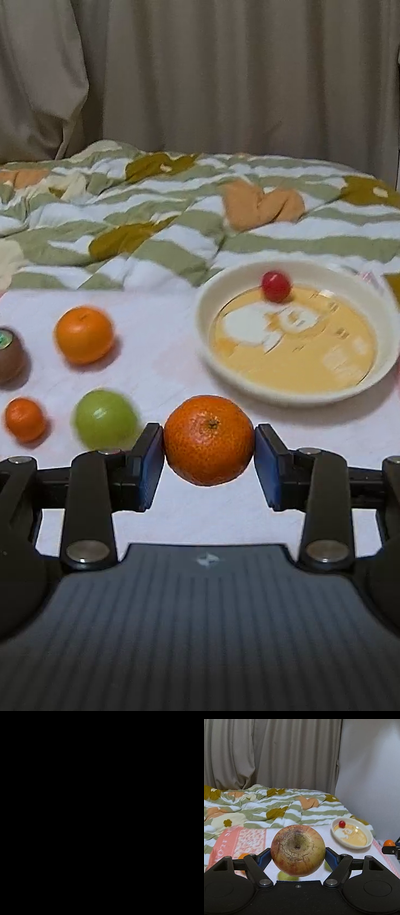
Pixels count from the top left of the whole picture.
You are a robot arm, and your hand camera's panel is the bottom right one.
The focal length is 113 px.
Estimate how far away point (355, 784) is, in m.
1.087
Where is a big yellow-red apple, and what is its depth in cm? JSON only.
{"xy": [297, 850], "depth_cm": 12.1}
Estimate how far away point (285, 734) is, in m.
1.059
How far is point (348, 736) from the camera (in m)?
0.963
